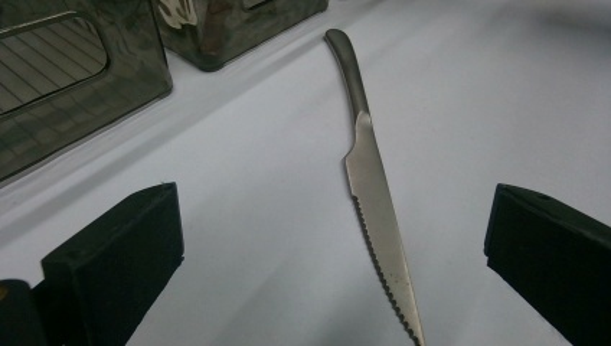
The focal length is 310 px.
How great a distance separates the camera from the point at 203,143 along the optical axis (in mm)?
181

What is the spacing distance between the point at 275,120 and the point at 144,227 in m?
0.136

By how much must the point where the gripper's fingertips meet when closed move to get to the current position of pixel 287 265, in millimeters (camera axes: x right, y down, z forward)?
(-18, 35, 28)

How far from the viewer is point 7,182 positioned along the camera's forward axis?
0.500 ft

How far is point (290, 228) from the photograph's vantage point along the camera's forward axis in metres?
0.153

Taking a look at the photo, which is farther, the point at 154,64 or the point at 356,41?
the point at 356,41

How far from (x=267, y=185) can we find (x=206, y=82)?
3.77 inches

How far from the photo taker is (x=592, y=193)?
18.1 centimetres

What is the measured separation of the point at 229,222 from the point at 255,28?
151mm

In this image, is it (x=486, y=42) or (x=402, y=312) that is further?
(x=486, y=42)

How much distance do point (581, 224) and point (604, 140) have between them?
21.3 centimetres

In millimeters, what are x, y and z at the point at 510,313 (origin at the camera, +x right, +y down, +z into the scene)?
(90, 61, 135)

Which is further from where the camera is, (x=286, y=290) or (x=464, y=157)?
(x=464, y=157)

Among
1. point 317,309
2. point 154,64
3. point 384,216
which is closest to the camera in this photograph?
point 317,309

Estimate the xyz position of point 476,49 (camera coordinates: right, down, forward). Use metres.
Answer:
(0.151, -0.109, 0.275)

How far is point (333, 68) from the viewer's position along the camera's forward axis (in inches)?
9.35

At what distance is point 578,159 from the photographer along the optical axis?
7.82 inches

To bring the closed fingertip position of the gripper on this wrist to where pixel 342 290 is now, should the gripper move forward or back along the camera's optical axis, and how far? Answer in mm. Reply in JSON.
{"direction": "forward", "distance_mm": 23}

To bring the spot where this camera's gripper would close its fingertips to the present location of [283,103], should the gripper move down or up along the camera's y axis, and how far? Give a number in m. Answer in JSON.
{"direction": "up", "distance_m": 0.054}

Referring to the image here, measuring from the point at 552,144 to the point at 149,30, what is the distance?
257mm

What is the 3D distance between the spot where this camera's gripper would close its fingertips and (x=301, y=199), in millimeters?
51

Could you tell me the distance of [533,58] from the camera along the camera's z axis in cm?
27.4

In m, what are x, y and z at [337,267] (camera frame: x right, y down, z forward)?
(0.015, 0.043, 0.142)

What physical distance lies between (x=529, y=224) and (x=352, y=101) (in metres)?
0.153

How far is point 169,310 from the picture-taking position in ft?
0.413

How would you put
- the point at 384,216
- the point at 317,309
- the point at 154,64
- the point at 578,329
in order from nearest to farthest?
the point at 578,329 → the point at 317,309 → the point at 384,216 → the point at 154,64

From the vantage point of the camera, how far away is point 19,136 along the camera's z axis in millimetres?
144
